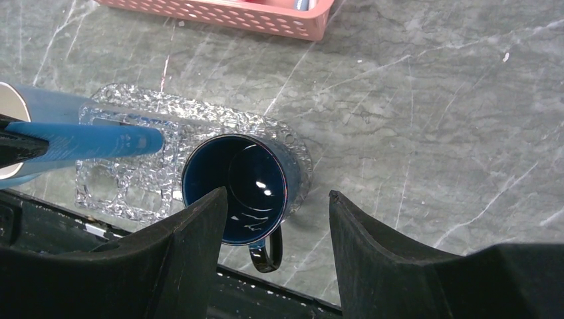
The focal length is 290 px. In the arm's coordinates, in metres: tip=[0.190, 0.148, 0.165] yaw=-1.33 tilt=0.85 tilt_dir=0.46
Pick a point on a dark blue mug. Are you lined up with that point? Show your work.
Dark blue mug: at (245, 163)
Going straight down, the gripper lands at: (318, 170)
Gap right in the image ≈ -0.072 m
Gap up in the image ≈ 0.007 m
Image right, in the arm's axes = (cos(yaw), sin(yaw)) = (cos(-1.33), sin(-1.33)) = (0.238, -0.971)
Image up, in the arm's axes = (-sin(yaw), cos(yaw)) = (0.971, 0.238)
Move = gap right × image right + gap up × image up = -0.072 × (0.238, -0.971) + 0.007 × (0.971, 0.238) = (-0.010, 0.072) m
New position = tip + move = (0.190, 0.148) + (-0.010, 0.072) = (0.180, 0.220) m
Length of the move = √((-0.010)² + 0.072²) = 0.073 m
Lined up (within 0.02 m)? 0.073 ≥ 0.02, so no
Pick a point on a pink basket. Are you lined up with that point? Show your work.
Pink basket: at (269, 16)
Going straight down, the gripper lands at: (318, 170)
Gap right in the image ≈ -0.033 m
Gap up in the image ≈ 0.133 m
Image right, in the arm's axes = (cos(yaw), sin(yaw)) = (cos(-1.33), sin(-1.33)) = (0.238, -0.971)
Image up, in the arm's axes = (-sin(yaw), cos(yaw)) = (0.971, 0.238)
Move = gap right × image right + gap up × image up = -0.033 × (0.238, -0.971) + 0.133 × (0.971, 0.238) = (0.121, 0.064) m
New position = tip + move = (0.190, 0.148) + (0.121, 0.064) = (0.311, 0.212) m
Length of the move = √(0.121² + 0.064²) = 0.137 m
Lined up (within 0.02 m)? 0.137 ≥ 0.02, so no
